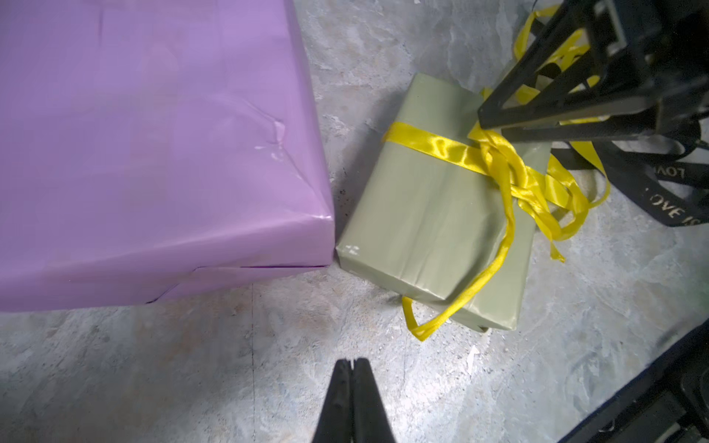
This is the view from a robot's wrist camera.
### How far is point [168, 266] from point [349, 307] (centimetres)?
14.6 cm

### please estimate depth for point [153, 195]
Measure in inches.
4.4 in

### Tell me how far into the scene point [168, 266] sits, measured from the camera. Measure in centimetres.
12.3 cm

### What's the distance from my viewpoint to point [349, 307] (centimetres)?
22.6 cm

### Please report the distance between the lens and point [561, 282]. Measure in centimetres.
24.2 cm

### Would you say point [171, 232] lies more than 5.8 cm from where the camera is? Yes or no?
Yes

